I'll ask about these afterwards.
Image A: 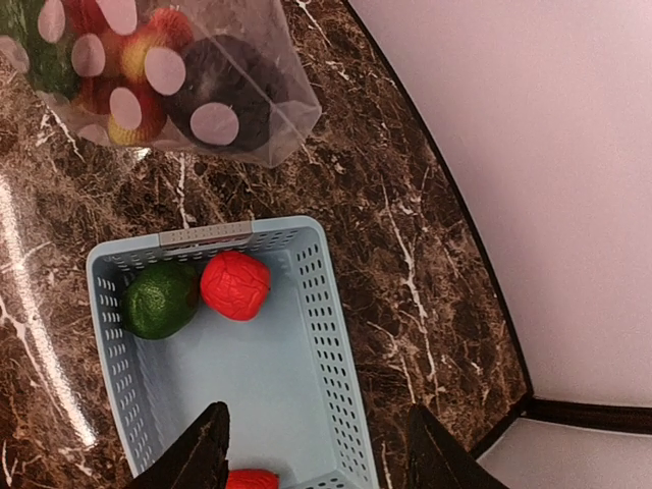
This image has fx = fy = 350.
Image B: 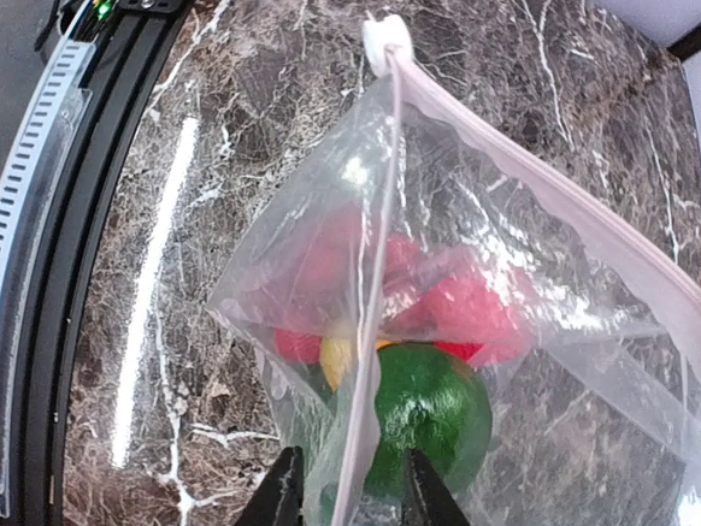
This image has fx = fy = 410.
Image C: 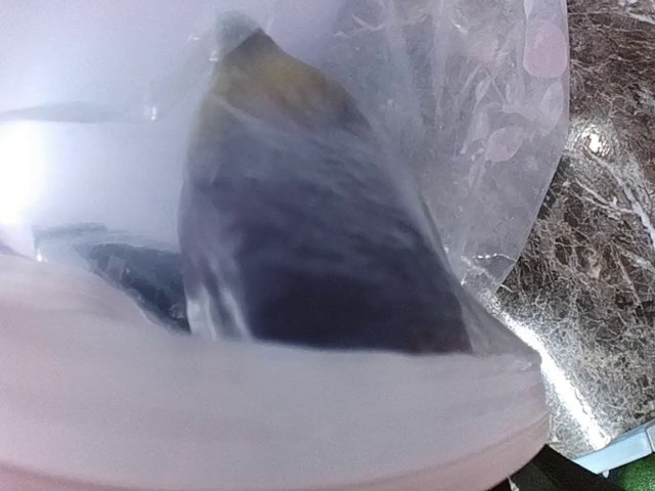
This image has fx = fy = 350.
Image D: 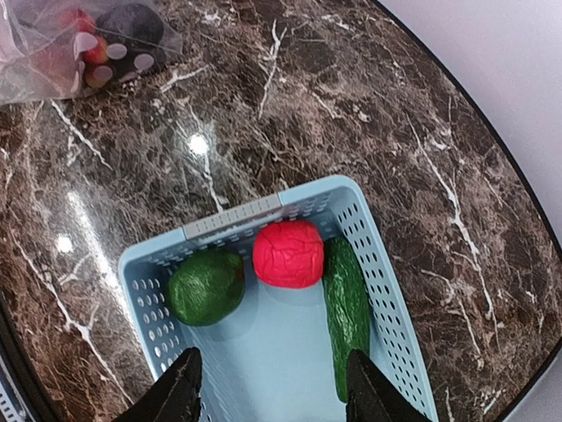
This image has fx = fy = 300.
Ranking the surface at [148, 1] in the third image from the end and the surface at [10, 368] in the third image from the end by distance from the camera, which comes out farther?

the surface at [148, 1] in the third image from the end

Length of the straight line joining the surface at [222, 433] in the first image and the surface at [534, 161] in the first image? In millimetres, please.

~471 millimetres

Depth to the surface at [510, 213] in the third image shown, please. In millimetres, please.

~245 millimetres

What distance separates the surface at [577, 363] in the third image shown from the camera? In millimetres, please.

~182 millimetres

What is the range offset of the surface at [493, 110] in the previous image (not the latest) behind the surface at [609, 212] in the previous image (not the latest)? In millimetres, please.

~77 millimetres

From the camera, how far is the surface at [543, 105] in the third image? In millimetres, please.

~212 millimetres

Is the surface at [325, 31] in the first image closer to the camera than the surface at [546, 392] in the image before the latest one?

no

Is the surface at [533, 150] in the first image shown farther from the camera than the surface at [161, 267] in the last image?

yes

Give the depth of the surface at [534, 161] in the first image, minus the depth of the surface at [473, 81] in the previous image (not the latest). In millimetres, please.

144 millimetres

